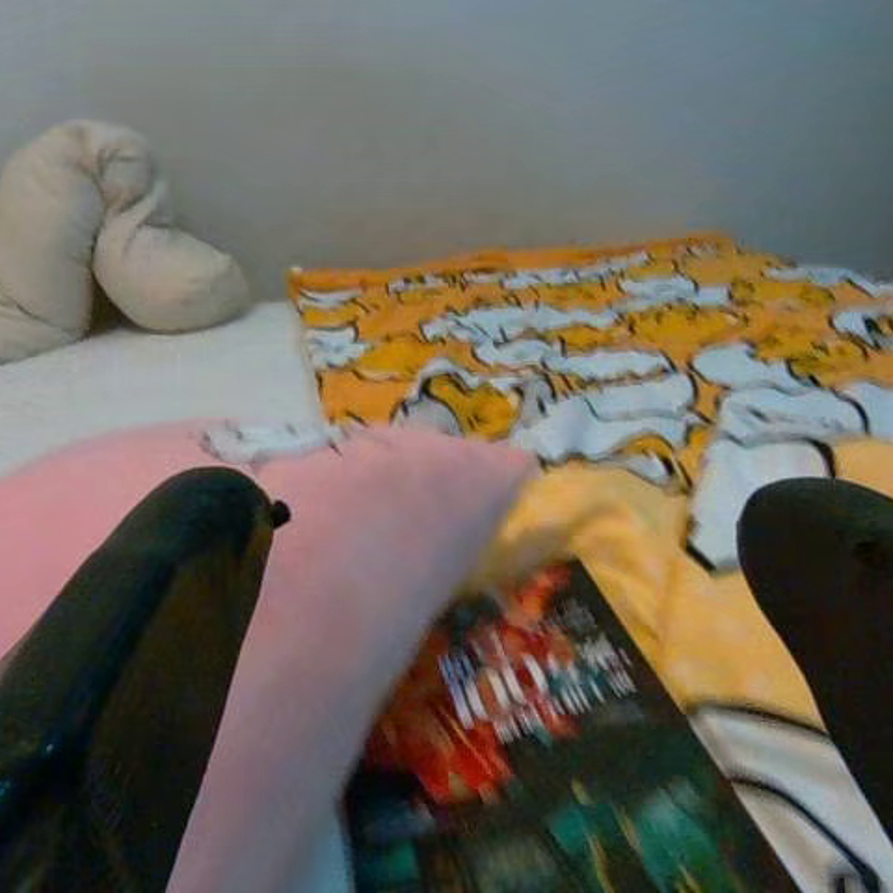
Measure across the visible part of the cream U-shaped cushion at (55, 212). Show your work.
True size ≈ 27.7 cm
Edge pixels: (42, 134), (77, 337)
Size in pixels = √((77 - 42)² + (337 - 134)²) = 206 px
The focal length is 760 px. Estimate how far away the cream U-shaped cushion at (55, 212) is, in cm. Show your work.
Distance = focal length · true size / size in pixels = 760 · 27.7 / 206 = 102.2 cm
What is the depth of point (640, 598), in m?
0.368
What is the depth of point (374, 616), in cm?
28.2
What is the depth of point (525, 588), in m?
0.392
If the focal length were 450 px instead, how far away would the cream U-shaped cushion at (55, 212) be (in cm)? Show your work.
Distance = focal length · true size / size in pixels = 450 · 27.7 / 206 = 60.5 cm
